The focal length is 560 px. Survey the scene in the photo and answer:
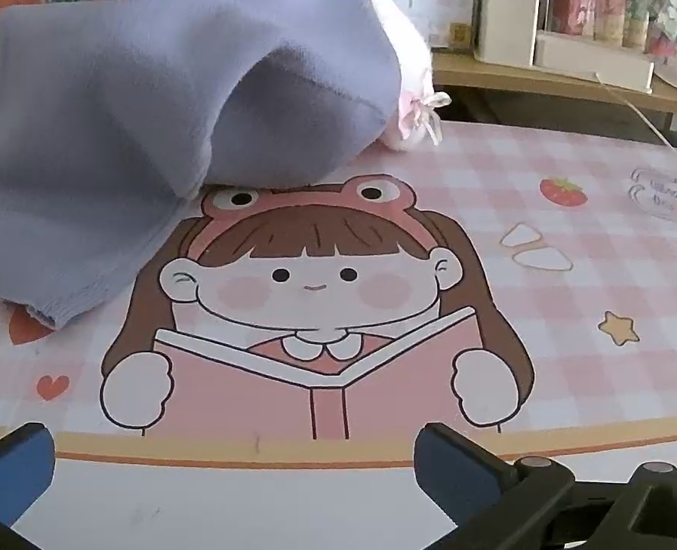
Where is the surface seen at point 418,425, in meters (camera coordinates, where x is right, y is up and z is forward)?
(0.035, -0.062, 0.231)

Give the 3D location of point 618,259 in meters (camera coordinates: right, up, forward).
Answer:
(0.179, 0.011, 0.327)

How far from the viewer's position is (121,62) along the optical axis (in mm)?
236

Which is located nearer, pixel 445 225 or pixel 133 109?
pixel 133 109

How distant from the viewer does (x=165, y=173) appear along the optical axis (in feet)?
0.898

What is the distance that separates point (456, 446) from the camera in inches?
4.40

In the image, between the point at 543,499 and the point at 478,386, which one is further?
the point at 478,386

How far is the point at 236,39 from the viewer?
0.244m

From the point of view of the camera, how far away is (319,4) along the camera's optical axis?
30.8 cm

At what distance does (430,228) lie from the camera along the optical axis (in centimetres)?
34.2

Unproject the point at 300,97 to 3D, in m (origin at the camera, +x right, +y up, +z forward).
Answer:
(-0.018, 0.092, 0.284)

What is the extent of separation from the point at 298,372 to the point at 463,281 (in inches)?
4.32

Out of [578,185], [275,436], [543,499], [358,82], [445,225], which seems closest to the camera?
[543,499]

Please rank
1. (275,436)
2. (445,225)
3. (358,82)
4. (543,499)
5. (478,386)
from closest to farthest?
(543,499) → (275,436) → (478,386) → (358,82) → (445,225)

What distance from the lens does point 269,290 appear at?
0.292 metres

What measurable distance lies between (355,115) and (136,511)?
0.232m

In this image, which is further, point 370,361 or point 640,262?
point 640,262

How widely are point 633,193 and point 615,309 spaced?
0.149 m

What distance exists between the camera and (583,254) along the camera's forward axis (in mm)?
329

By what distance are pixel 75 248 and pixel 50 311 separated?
5.1 cm

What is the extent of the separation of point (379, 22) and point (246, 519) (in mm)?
293

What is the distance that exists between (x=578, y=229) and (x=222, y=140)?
0.233 m

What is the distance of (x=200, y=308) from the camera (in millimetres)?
280
